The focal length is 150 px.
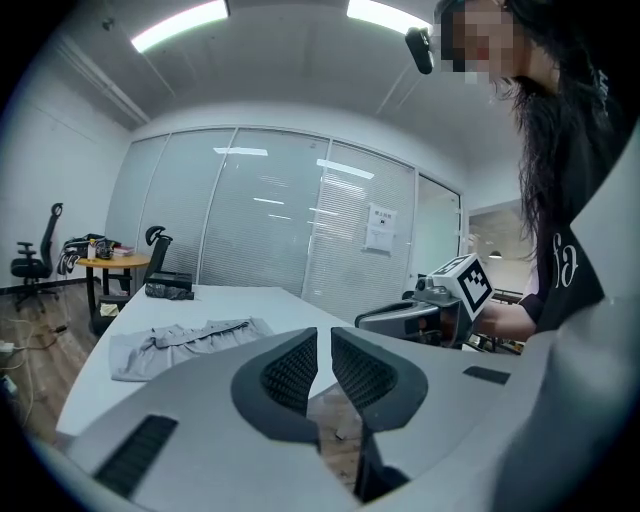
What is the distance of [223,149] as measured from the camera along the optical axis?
1292 mm

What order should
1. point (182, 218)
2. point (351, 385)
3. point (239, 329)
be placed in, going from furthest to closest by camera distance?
point (182, 218), point (239, 329), point (351, 385)

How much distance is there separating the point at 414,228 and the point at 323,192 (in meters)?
1.09

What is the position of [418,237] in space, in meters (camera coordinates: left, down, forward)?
(-1.153, -0.202, 1.589)

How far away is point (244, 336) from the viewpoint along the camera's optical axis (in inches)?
18.32

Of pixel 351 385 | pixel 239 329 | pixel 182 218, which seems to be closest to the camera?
pixel 351 385

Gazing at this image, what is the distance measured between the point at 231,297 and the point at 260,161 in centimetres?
133.4

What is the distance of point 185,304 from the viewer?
0.56 m

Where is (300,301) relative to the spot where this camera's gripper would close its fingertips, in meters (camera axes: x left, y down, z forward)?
(0.146, 0.273, 0.908)

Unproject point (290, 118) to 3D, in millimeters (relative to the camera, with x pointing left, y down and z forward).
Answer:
(344, -1574, 1376)

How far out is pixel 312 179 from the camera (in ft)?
4.65

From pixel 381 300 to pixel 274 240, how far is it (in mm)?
1259

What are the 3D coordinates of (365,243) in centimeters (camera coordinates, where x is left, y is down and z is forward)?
(-45.7, -11.3, 148.9)

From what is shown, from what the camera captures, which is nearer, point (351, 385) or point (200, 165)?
point (351, 385)

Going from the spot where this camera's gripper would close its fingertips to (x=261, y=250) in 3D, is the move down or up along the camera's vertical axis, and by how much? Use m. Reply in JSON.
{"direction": "up", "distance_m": 0.093}

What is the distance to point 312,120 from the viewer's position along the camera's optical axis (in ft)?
4.61

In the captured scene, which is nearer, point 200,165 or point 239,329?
point 239,329

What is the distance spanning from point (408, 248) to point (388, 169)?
0.94 metres

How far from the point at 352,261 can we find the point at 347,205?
1.854 ft

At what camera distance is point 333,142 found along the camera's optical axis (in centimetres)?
143.8

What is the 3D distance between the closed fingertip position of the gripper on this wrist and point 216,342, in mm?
488

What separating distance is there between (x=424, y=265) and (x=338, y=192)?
1.32 metres

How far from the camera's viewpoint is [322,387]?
1.047ft

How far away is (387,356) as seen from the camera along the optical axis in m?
0.05

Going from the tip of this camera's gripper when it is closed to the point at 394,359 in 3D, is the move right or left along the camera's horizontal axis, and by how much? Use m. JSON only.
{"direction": "right", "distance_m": 0.022}

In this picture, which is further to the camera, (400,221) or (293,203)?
(400,221)

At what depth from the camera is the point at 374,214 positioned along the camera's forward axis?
1498 mm
